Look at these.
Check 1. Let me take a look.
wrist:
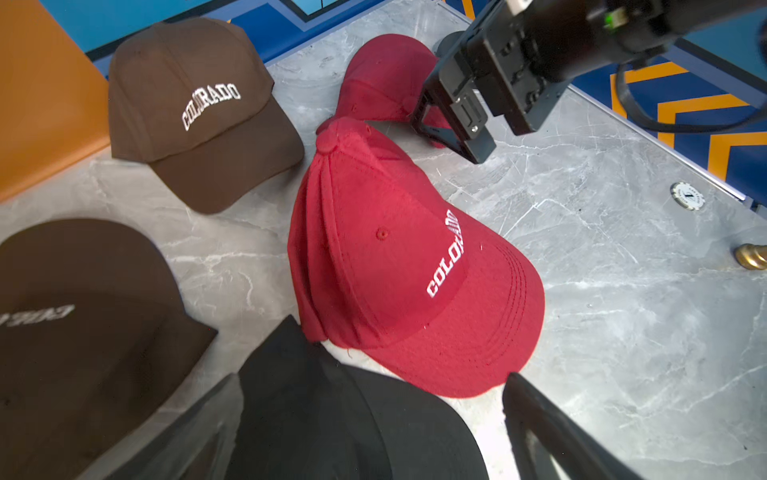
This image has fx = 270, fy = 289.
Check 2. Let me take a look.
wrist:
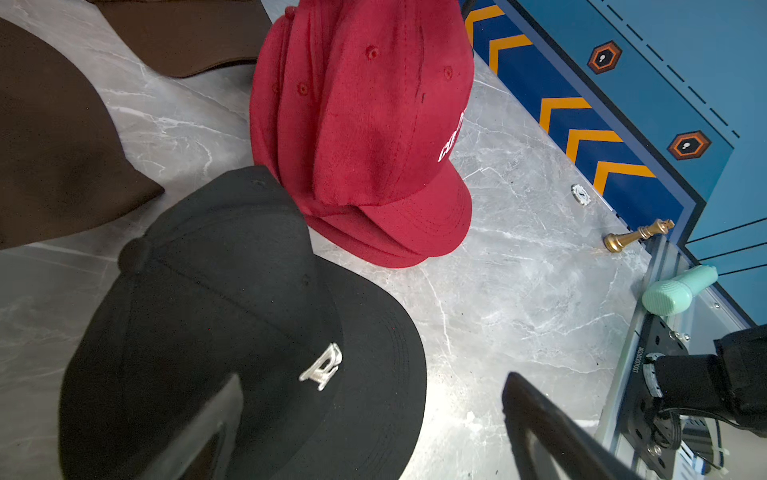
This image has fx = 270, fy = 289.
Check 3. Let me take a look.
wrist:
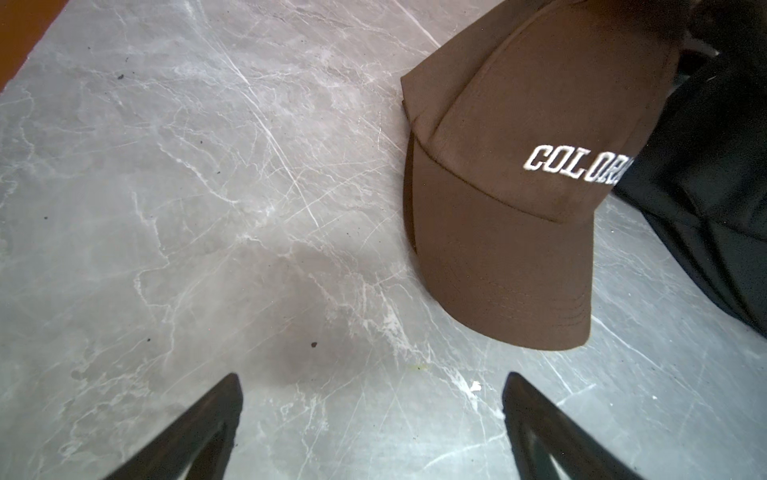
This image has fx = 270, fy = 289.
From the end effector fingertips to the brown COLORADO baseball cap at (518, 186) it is 150mm.
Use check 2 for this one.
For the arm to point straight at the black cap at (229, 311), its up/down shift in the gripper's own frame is 3mm up.
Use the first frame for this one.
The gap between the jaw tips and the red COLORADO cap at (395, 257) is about 101mm.
